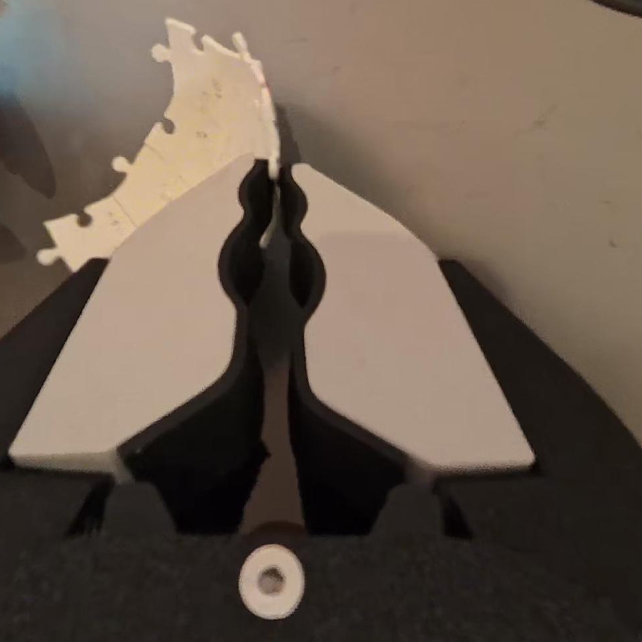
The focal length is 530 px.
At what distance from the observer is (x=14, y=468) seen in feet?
0.21

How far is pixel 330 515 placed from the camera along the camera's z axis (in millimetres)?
154

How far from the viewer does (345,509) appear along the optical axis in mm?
152

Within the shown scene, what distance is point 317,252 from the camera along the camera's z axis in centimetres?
9.6

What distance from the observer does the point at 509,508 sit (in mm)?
66

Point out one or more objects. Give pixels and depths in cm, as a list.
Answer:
- panel (193, 148): 16.1 cm

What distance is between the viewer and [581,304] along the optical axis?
12.5 cm

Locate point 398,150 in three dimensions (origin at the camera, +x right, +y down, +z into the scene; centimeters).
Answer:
(2.1, -4.9, 14.5)

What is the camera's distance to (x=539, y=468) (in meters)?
0.07

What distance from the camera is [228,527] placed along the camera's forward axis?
168 millimetres

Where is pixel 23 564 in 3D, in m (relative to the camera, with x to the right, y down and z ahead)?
(-0.028, 0.022, 0.054)
